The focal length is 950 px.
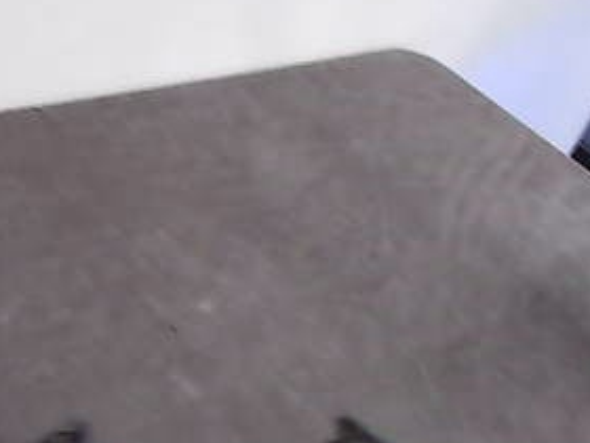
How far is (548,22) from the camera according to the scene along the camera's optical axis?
143.0 centimetres

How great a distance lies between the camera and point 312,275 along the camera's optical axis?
81.2cm

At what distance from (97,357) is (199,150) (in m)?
0.30

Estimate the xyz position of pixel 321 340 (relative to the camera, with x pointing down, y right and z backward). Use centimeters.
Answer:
(9.3, 2.0, -75.0)

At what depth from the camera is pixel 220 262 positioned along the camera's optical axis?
2.576ft

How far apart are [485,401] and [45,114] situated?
18.20 inches

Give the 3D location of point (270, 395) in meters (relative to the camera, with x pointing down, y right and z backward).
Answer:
(0.125, -0.017, -0.685)

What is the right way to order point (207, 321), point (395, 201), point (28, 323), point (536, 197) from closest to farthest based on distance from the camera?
point (28, 323) → point (207, 321) → point (395, 201) → point (536, 197)

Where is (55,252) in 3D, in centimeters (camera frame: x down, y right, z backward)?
(2.4, -18.6, -73.0)

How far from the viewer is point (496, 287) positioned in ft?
2.87

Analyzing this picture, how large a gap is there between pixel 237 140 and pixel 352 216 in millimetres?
141

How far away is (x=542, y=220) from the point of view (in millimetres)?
993

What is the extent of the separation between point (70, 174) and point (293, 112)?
291 millimetres

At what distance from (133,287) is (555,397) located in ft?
1.14

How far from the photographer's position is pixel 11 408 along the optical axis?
0.60m

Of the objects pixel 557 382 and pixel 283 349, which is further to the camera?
pixel 557 382

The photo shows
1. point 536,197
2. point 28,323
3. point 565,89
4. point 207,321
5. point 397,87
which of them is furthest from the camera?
point 565,89

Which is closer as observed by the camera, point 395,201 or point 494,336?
point 494,336

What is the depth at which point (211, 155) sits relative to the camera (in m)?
0.91

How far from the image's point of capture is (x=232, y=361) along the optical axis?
0.70 metres

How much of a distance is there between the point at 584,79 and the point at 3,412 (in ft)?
4.15

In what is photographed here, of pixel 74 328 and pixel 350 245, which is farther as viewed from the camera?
pixel 350 245

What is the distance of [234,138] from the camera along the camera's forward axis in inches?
37.21
